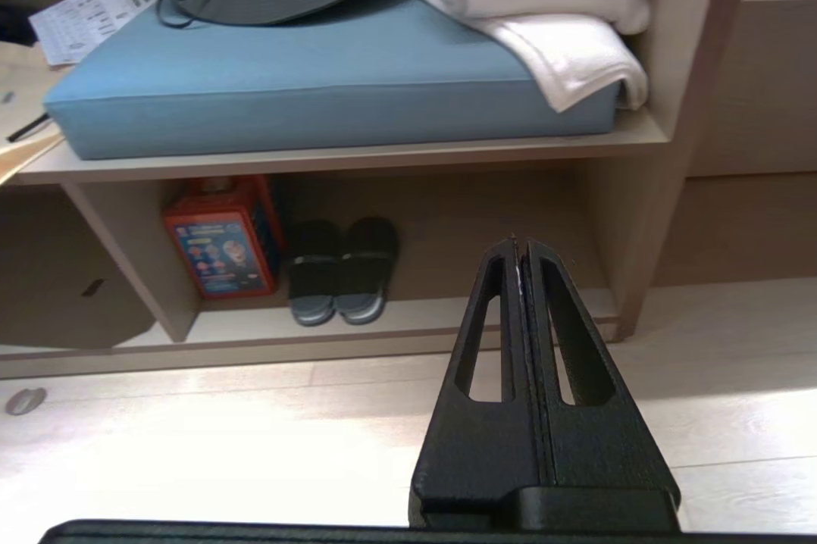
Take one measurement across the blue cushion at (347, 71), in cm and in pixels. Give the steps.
Real size: about 57.3 cm
Edge pixels: (55, 87), (521, 63)
Apparent size = sqrt((521 - 55)^2 + (87 - 63)^2) = 467 px
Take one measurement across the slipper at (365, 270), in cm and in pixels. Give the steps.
Real size: about 10.1 cm
Edge pixels: (339, 264), (390, 276)
Apparent size = sqrt((390 - 339)^2 + (276 - 264)^2) = 52 px
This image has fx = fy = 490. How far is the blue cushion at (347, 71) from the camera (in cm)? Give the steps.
Distance = focal length * real size / apparent size = 490 * 57.3 / 467 = 60.1 cm
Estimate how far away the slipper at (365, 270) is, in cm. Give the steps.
Distance = focal length * real size / apparent size = 490 * 10.1 / 52 = 95.2 cm
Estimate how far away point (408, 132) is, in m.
0.647
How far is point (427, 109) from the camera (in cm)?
62.9
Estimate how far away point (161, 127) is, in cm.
61.5
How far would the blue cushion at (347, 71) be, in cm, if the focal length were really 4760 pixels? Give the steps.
Distance = focal length * real size / apparent size = 4760 * 57.3 / 467 = 584.0 cm
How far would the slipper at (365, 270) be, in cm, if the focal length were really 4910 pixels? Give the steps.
Distance = focal length * real size / apparent size = 4910 * 10.1 / 52 = 953.7 cm
